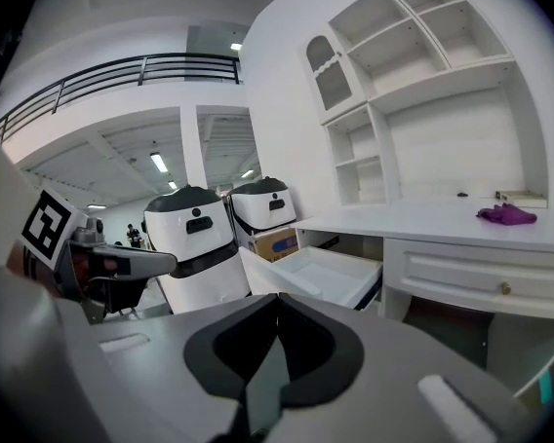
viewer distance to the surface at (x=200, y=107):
156.2 centimetres
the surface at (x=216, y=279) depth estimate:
84.3 centimetres
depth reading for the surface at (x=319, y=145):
106.4 centimetres
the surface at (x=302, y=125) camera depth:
113.9 centimetres
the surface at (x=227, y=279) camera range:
90.5 centimetres
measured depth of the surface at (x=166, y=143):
240.1 centimetres
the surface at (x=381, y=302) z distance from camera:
35.4 centimetres
